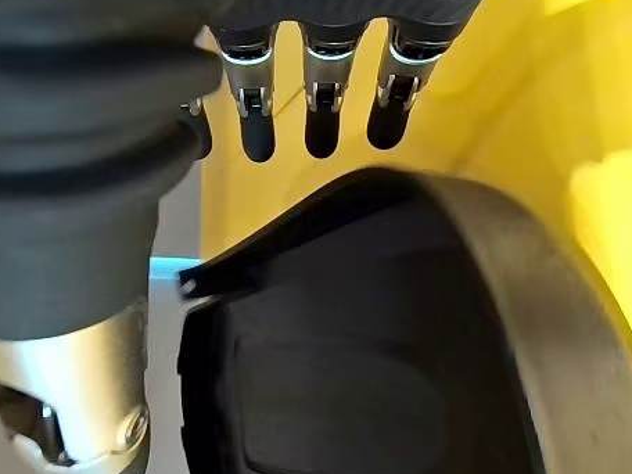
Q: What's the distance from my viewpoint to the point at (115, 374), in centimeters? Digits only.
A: 8.5
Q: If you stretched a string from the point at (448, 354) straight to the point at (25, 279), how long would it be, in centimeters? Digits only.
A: 16.9
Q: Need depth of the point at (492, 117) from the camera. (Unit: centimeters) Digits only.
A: 19.5
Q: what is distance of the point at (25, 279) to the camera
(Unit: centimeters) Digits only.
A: 6.2
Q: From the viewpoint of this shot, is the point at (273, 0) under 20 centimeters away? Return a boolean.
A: true
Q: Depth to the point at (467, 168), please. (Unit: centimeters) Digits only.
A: 20.7
